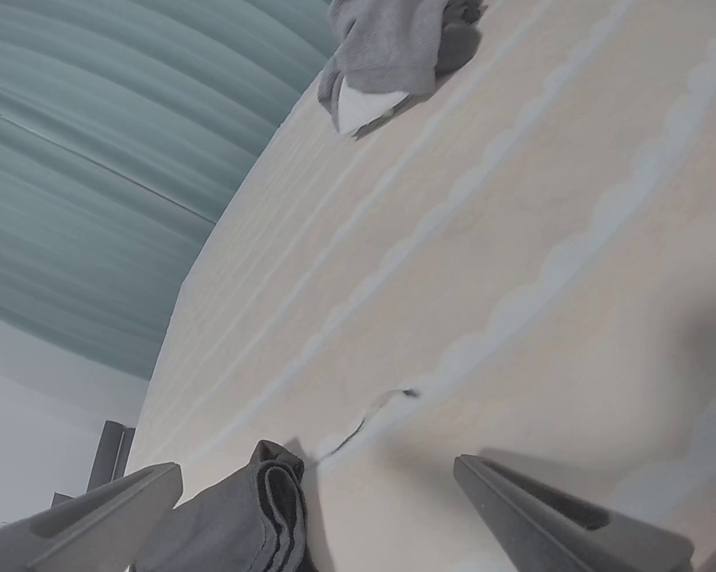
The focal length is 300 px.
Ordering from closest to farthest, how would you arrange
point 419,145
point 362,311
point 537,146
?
point 537,146, point 362,311, point 419,145

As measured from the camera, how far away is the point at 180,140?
3.970 feet

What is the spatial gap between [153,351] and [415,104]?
7.733ft

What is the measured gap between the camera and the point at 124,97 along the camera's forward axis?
1.004 m

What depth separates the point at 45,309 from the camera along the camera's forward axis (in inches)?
55.15

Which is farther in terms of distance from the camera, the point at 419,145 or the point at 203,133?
the point at 203,133

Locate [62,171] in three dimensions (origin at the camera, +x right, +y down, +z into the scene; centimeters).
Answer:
(-149.2, -65.7, 105.1)

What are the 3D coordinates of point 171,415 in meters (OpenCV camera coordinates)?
(-0.333, 0.233, 0.442)

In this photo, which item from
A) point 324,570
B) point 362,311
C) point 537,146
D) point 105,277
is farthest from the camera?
point 105,277

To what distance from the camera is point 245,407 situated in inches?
9.38

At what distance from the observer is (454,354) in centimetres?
12.1

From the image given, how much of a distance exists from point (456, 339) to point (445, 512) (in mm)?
68

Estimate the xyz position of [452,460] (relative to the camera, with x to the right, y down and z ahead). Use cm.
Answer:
(3.7, 6.3, 9.9)

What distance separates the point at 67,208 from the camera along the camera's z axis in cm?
115.8

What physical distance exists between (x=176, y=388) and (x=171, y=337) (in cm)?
41.3

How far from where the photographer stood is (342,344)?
0.587 feet

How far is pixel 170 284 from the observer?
163.0cm

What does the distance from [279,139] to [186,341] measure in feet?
2.037

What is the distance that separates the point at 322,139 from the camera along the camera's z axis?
1.406 ft

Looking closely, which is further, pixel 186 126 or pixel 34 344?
pixel 34 344

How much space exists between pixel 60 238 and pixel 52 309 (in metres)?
0.633

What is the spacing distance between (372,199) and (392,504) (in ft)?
0.664

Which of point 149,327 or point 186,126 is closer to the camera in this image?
point 186,126
